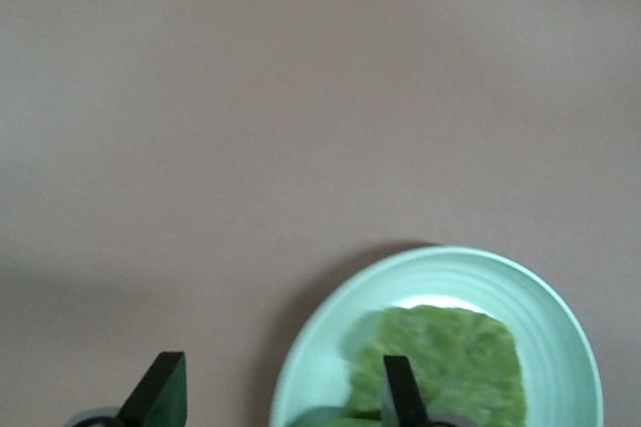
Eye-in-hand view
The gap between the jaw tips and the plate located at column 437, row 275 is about 16.7 cm.
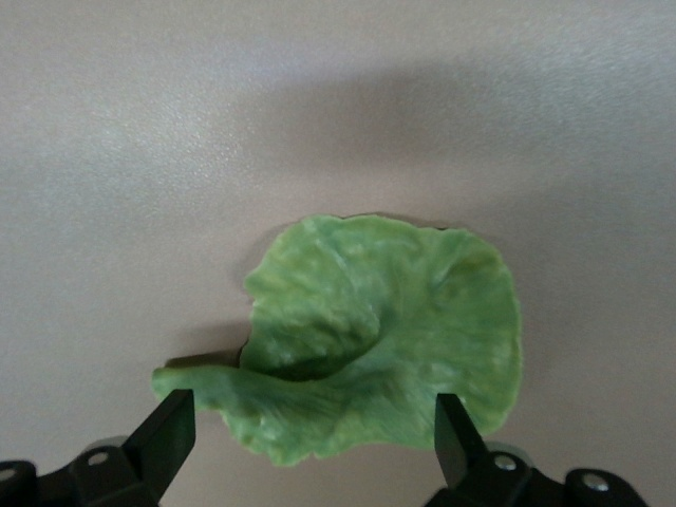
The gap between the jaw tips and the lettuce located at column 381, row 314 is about 4.8 cm.
